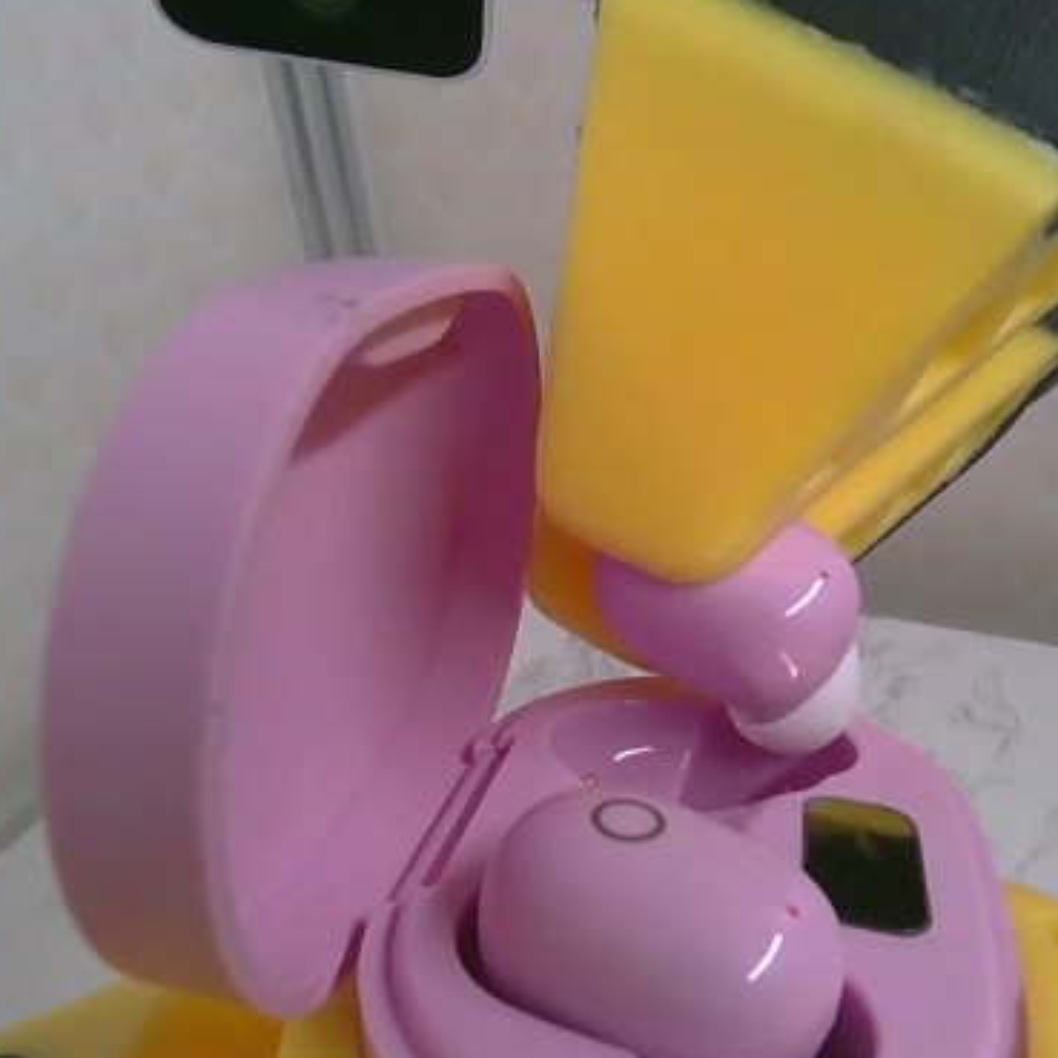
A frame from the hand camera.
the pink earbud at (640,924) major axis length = 2.0 centimetres
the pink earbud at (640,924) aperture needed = 1.3 centimetres
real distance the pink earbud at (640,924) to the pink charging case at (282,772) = 2.6 centimetres
